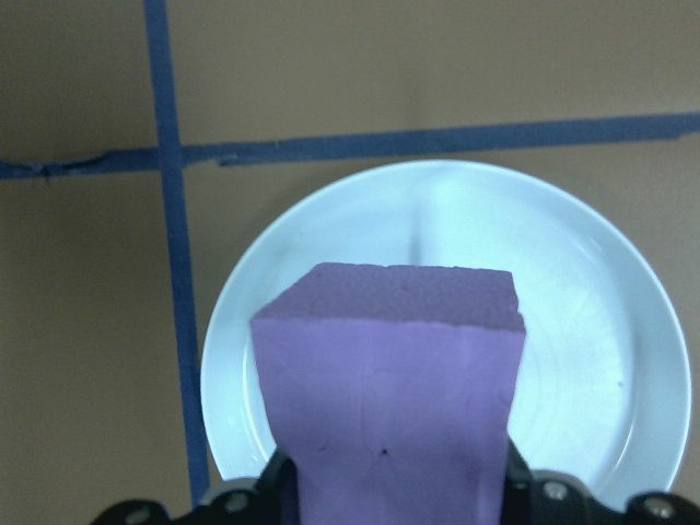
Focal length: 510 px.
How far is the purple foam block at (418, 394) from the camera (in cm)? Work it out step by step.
True size ≈ 5.7 cm
Endpoints: (263, 394), (513, 394)
Size in pixels = 513 - 263 = 250 px
Depth = focal length × true size / size in pixels = 510 × 5.7 / 250 = 11.6 cm
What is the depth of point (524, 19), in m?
0.195
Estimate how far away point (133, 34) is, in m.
0.215
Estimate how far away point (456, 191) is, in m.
0.196
